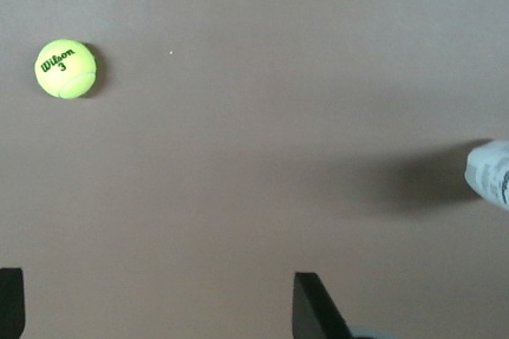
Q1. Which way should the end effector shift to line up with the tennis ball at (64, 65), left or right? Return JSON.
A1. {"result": "left"}

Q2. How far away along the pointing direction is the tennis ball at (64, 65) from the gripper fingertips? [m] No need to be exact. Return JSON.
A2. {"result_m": 0.35}

